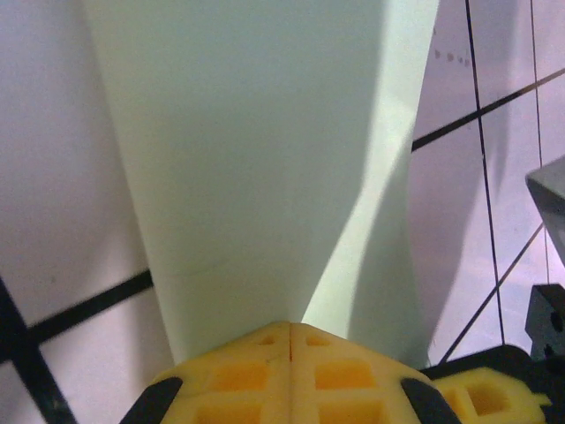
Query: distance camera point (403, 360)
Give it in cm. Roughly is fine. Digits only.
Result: 14
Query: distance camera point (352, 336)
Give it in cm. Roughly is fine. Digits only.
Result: 11
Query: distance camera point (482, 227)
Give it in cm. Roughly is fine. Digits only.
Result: 18
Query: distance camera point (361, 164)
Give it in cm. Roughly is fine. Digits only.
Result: 11
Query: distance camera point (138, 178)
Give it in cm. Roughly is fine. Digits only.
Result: 7
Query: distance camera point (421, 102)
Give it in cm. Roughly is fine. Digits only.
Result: 14
